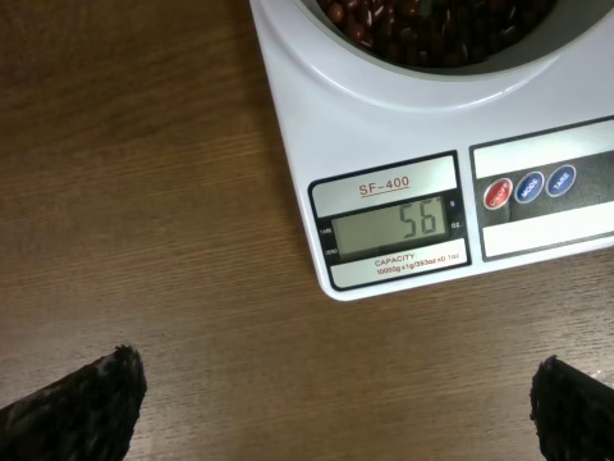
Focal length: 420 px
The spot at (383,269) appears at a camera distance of 198 millimeters.
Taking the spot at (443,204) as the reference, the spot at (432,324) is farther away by 31 millimeters.
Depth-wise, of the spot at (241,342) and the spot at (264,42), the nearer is the spot at (264,42).
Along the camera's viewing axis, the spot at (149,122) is 215 millimeters out.
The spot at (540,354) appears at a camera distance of 212 millimeters.
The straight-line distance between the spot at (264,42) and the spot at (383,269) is 113 millimeters.
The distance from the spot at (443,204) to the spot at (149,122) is 150 millimeters.
